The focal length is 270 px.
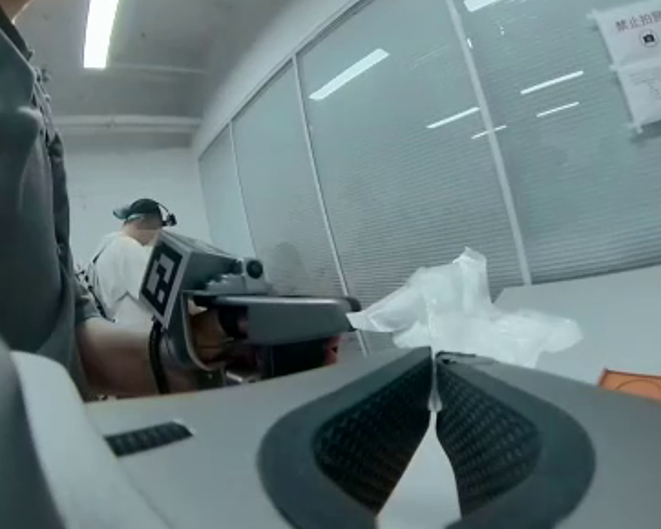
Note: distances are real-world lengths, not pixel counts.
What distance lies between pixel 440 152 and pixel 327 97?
0.832 meters

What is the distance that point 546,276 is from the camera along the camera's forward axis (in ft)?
2.840

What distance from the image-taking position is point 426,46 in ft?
3.110

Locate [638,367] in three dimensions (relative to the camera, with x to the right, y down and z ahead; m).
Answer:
(0.547, 0.241, 0.310)

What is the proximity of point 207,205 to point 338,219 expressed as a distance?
2.359 meters

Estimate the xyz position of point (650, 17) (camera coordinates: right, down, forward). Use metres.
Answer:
(0.983, -0.807, 0.253)

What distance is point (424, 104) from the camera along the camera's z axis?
3.426 feet

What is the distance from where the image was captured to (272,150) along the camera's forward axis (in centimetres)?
202.5

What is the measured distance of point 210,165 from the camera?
3057mm

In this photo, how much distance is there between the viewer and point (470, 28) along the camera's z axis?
77.8 cm

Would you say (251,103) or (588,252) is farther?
(251,103)

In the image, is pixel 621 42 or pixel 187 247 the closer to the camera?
pixel 187 247

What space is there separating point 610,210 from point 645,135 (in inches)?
11.95

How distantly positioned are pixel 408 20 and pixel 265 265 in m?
2.116

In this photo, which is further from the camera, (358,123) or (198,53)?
(198,53)

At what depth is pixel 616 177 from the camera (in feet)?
1.864

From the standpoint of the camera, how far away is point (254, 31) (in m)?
1.941
